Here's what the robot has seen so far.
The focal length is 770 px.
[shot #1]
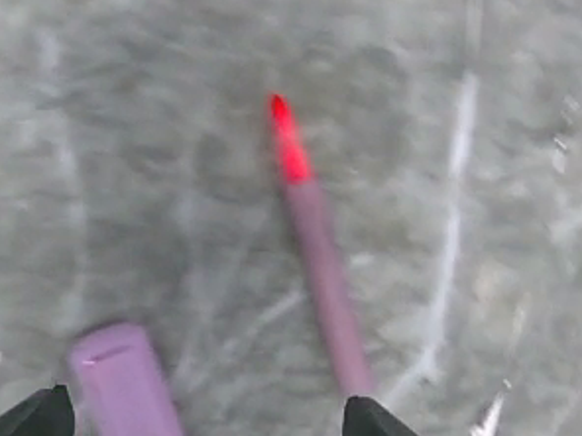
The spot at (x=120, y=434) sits 22.6cm from the camera.
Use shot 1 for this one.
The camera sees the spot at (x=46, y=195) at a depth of 21.5cm.
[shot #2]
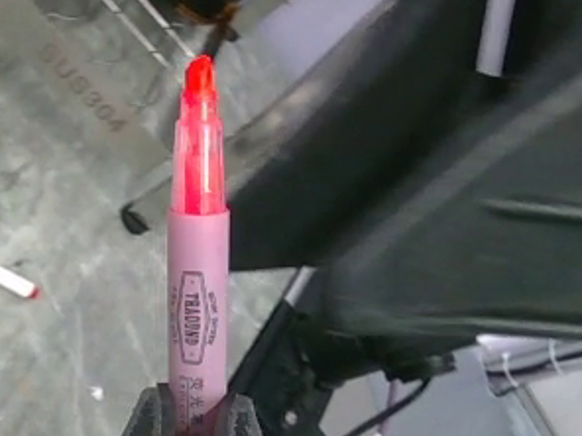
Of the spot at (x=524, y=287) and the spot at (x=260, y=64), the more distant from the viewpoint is the spot at (x=260, y=64).
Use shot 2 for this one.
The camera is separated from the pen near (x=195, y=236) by 13.3cm.
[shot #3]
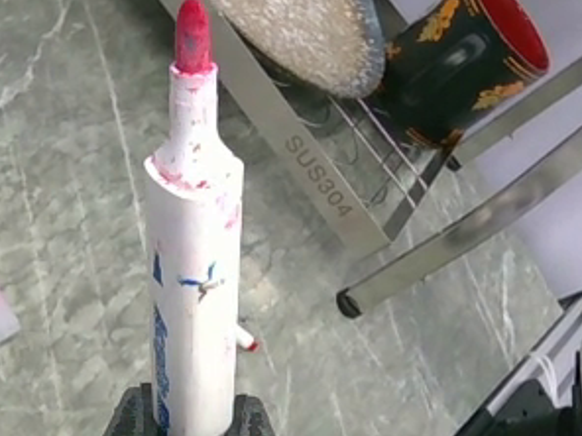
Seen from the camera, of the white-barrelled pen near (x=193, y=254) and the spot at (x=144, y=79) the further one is the spot at (x=144, y=79).
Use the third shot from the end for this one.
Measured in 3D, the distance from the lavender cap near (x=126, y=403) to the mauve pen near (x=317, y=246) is 7.6cm.
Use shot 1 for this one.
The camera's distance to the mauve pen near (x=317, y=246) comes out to 24.1cm.
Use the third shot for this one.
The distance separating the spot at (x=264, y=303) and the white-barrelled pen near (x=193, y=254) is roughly 42.7cm.
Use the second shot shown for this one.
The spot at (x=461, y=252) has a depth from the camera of 13.7cm.
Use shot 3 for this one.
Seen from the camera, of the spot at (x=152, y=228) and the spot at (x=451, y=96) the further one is the spot at (x=451, y=96).
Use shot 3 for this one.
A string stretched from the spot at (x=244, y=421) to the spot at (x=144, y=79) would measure 45.3cm.
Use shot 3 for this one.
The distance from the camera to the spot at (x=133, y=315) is 44.3cm.
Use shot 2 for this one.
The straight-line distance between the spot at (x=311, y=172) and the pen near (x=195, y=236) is 4.9cm.
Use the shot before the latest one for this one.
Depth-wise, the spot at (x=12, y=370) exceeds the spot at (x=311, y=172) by 23.3cm.
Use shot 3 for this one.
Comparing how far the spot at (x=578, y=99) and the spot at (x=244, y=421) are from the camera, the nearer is the spot at (x=244, y=421).
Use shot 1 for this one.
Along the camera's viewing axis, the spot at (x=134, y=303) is 22.8cm out.
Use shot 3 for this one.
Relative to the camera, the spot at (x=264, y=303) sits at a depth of 51.9cm.
